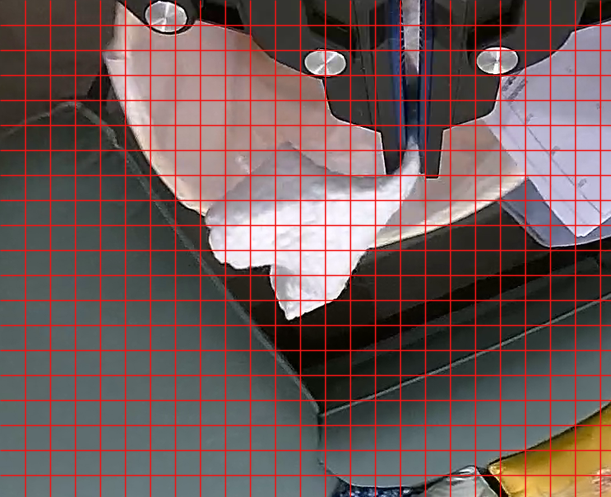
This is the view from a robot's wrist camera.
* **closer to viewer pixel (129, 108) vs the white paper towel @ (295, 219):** The white paper towel @ (295, 219).
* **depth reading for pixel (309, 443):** 90.6 centimetres.
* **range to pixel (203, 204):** 28.6 centimetres.
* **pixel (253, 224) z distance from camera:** 13.1 centimetres.
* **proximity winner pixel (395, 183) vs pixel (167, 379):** Pixel (395, 183).
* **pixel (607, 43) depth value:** 13.7 centimetres.
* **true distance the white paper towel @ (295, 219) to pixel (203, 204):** 16.5 centimetres.
